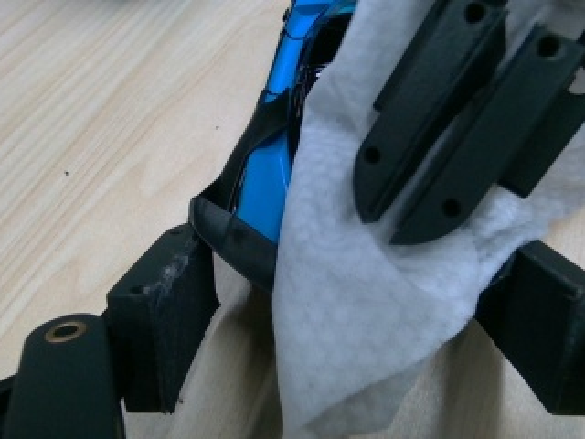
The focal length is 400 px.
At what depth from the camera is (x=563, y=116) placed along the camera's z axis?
0.205ft

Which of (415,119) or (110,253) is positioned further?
(110,253)

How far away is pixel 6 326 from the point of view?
116 millimetres

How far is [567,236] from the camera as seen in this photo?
11.1 centimetres

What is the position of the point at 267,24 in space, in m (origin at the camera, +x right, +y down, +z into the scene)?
(-0.011, -0.085, 0.173)

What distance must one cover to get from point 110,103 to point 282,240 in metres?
0.12

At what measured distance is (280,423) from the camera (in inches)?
3.79

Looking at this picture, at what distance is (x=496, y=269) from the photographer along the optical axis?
0.07m

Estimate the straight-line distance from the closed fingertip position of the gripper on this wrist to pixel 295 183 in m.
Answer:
0.04

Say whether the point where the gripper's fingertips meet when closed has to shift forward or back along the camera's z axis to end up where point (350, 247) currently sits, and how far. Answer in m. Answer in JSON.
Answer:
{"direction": "back", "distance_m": 0.040}

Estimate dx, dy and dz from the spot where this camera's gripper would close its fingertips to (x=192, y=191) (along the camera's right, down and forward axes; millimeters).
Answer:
(-47, -17, 20)

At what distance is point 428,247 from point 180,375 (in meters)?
0.05

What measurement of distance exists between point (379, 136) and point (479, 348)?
65 millimetres

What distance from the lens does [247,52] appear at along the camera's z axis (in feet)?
0.54

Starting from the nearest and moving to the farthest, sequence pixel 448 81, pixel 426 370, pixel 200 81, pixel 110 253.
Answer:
pixel 448 81, pixel 426 370, pixel 110 253, pixel 200 81

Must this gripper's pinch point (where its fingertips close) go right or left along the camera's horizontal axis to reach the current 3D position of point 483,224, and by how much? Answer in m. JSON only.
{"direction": "right", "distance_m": 0.021}

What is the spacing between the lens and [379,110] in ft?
0.26

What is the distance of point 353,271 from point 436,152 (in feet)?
0.09

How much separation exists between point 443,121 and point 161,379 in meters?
0.07

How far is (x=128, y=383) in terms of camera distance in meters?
0.07

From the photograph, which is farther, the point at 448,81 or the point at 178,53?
the point at 178,53

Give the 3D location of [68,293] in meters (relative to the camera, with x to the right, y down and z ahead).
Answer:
(-0.066, 0.022, 0.119)

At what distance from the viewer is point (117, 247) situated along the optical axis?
125 millimetres

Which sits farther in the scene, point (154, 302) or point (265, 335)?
point (265, 335)

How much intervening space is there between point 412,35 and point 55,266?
11.9cm

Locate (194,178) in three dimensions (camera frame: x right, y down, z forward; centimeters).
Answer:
(-3.3, -1.4, 13.5)

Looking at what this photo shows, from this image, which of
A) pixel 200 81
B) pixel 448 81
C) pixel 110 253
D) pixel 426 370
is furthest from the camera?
pixel 200 81
